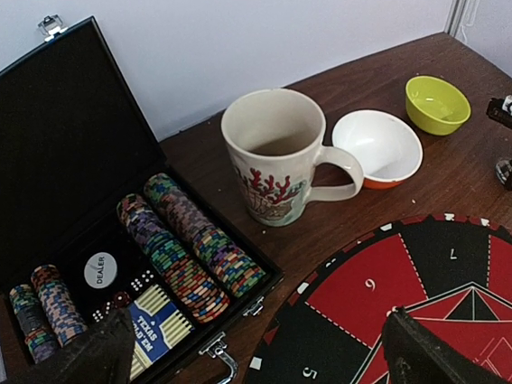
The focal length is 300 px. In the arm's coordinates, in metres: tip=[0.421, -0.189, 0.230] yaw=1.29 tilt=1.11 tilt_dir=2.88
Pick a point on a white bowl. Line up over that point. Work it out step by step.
White bowl: at (387, 149)
Going straight down, the gripper lands at: (272, 364)
Gap right in the image ≈ 0.163 m
Gap up in the image ≈ 0.250 m
Image right, in the arm's axes = (cos(yaw), sin(yaw)) = (cos(1.29), sin(1.29)) = (0.277, 0.961)
Image up, in the arm's axes = (-sin(yaw), cos(yaw)) = (-0.961, 0.277)
Move = gap right × image right + gap up × image up = 0.163 × (0.277, 0.961) + 0.250 × (-0.961, 0.277) = (-0.195, 0.226) m
New position = tip + move = (0.421, -0.189) + (-0.195, 0.226) = (0.226, 0.037) m
Distance to move = √((-0.195)² + 0.226²) = 0.298 m
Lined up before the move (within 0.02 m)? 0.298 ≥ 0.02, so no
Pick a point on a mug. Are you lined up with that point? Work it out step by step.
Mug: at (274, 128)
Going straight down, the gripper lands at: (272, 364)
Gap right in the image ≈ 0.009 m
Gap up in the image ≈ 0.222 m
Image right, in the arm's axes = (cos(yaw), sin(yaw)) = (cos(1.29), sin(1.29)) = (0.277, 0.961)
Image up, in the arm's axes = (-sin(yaw), cos(yaw)) = (-0.961, 0.277)
Move = gap right × image right + gap up × image up = 0.009 × (0.277, 0.961) + 0.222 × (-0.961, 0.277) = (-0.211, 0.070) m
New position = tip + move = (0.421, -0.189) + (-0.211, 0.070) = (0.210, -0.119) m
Distance to move = √((-0.211)² + 0.070²) = 0.222 m
Lined up (within 0.02 m)? 0.222 ≥ 0.02, so no
